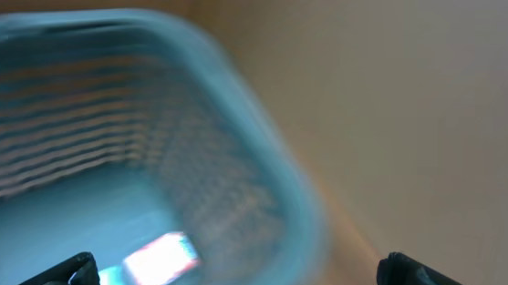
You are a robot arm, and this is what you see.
> my fingertips and the basket seen at (251, 173), less than 30cm apart? True or false?
True.
